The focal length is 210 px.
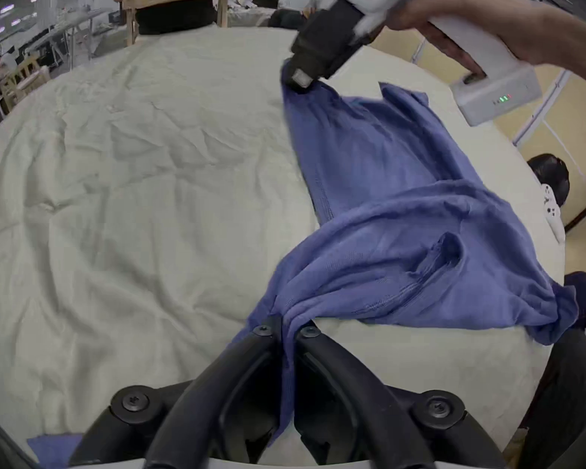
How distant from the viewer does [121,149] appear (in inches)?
5.87

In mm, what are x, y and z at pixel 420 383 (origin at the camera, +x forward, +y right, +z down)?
(105, 87, 103)

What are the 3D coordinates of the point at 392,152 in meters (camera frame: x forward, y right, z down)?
(0.185, 0.099, -0.080)

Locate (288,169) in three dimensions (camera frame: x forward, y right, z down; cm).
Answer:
(17.0, -0.4, -5.4)

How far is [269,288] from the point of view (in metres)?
0.12

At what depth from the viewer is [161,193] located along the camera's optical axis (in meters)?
0.14

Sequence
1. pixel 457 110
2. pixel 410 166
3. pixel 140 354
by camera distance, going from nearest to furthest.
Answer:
pixel 140 354, pixel 410 166, pixel 457 110

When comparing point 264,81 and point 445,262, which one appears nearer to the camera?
point 445,262

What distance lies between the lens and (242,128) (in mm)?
186

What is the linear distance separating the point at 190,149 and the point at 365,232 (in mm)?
157

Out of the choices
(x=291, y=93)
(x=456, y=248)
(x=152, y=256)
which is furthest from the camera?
(x=291, y=93)

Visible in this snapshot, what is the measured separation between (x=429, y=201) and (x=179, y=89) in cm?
31.4

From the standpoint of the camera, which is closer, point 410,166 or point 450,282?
point 450,282

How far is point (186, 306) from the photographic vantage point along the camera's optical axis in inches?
4.28

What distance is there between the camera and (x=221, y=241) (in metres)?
0.13

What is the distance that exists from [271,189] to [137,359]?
0.483ft

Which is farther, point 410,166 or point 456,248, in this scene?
point 410,166

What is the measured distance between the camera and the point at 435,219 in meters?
0.15

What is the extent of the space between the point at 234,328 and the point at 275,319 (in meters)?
0.03

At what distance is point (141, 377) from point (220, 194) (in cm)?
13.3

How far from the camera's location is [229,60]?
282 mm

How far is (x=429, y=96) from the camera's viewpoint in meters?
0.41

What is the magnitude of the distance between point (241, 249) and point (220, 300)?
0.03 m
